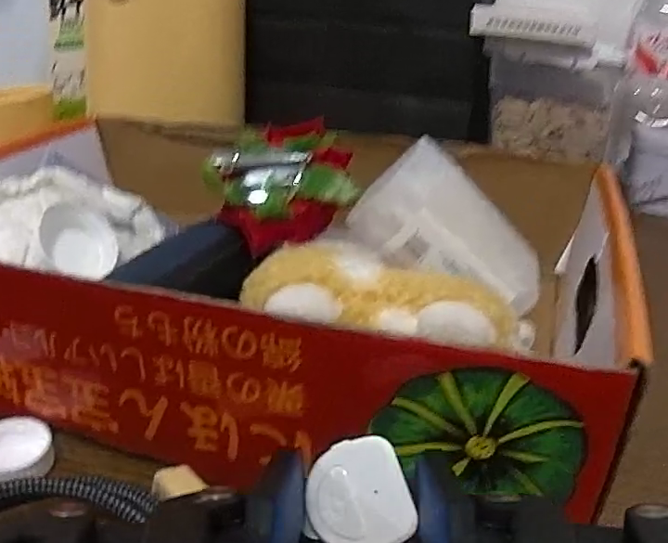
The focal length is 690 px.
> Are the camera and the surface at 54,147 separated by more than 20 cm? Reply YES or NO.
YES
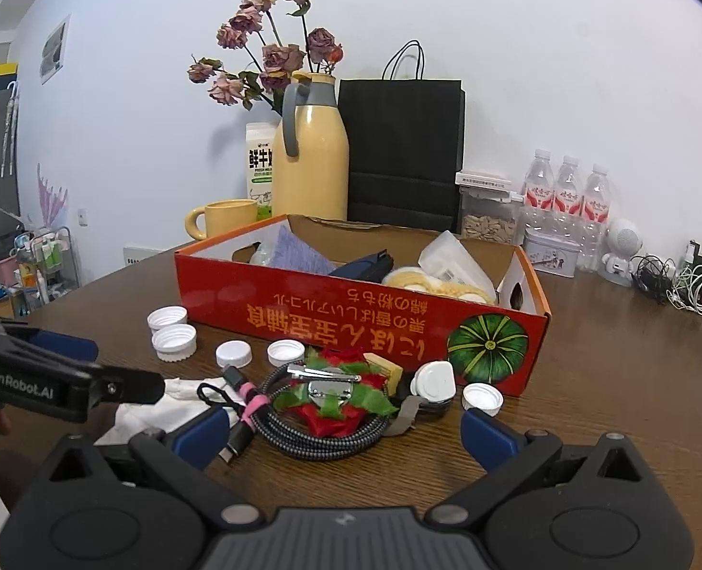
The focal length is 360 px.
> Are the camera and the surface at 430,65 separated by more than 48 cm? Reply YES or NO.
YES
